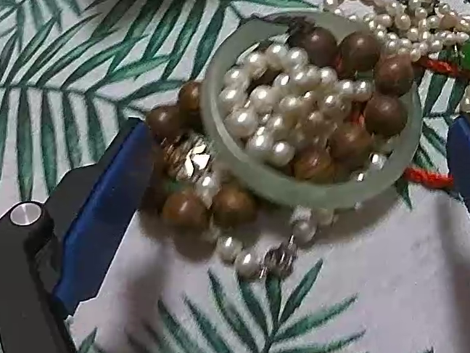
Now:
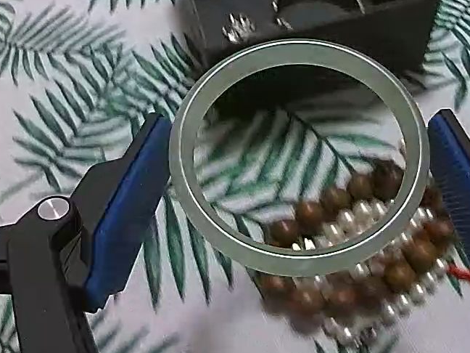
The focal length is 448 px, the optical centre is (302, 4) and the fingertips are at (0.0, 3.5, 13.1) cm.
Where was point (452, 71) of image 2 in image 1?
out of view
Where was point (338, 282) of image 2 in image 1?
[228, 184]
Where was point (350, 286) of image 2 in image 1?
[245, 189]
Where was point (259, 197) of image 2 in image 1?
[144, 80]
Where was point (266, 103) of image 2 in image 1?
out of view
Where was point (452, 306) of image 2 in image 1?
[396, 222]
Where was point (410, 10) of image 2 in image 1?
out of view
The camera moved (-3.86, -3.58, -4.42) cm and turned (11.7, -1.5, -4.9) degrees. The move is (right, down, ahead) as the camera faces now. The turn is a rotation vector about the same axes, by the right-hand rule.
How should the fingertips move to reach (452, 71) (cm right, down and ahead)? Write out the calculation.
Match in image 1: out of view, so can't triangulate
Depth by eye: about 26.2 cm
Right of the camera: about 9.2 cm
Down from the camera: about 4.1 cm
From the fingertips = (right, down, depth) - fingertips = (9.2, 4.1, 26.2) - (0.0, 3.5, 13.1) = (9.2, 0.6, 13.1) cm
Between the fingers? no
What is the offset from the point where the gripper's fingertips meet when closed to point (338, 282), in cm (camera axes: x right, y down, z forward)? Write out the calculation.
Match in image 1: (228, 184)
Lens distortion: too large to triangulate
Depth by eye: about 15.1 cm
Right of the camera: about 1.4 cm
Down from the camera: about 10.9 cm
From the fingertips = (right, down, depth) - fingertips = (1.4, 10.9, 15.1) - (0.0, 3.5, 13.1) = (1.4, 7.4, 2.0) cm
Between the fingers? no
